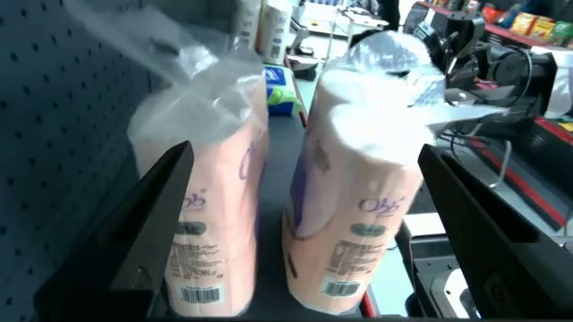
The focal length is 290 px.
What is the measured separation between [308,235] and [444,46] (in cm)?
45.9

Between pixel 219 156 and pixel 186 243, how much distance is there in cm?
7.2

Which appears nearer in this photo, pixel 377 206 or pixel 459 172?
pixel 459 172

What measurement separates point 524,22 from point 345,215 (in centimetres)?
304.6

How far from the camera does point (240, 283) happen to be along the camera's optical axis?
24.0 centimetres

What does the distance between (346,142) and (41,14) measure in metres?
0.259

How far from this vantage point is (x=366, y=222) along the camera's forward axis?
202 millimetres

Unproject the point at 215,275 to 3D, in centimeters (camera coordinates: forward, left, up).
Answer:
(21.6, 5.2, -8.1)

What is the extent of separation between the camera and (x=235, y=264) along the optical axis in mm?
222

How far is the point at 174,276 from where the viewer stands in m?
0.214

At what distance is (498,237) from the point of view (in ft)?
0.255

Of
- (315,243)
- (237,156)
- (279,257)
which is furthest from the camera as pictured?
(279,257)

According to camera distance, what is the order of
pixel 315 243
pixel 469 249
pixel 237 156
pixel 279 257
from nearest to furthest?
pixel 469 249, pixel 237 156, pixel 315 243, pixel 279 257

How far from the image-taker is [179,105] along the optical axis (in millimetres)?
158

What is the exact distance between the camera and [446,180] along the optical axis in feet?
0.344

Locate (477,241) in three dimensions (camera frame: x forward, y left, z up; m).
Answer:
(0.086, -0.057, -0.022)

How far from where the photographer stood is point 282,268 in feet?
1.038

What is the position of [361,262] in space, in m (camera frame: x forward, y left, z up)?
(0.231, -0.060, -0.076)

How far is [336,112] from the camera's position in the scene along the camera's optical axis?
0.213 meters

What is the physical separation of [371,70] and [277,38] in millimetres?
648

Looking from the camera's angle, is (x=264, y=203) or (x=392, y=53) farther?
(x=264, y=203)

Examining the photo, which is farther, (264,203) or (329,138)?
(264,203)

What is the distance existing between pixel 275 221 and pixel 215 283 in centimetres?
15.4
